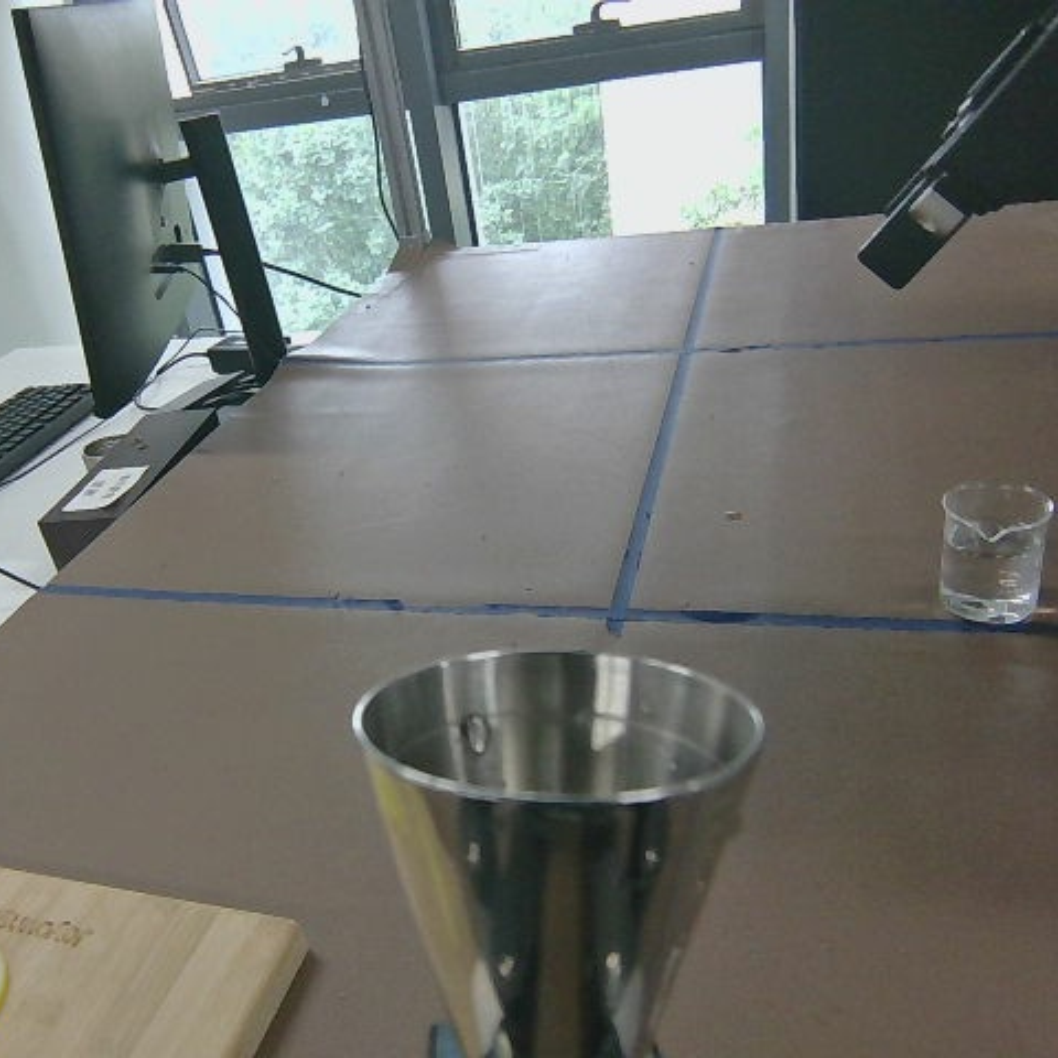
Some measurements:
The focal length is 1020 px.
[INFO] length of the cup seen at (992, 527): 7 cm
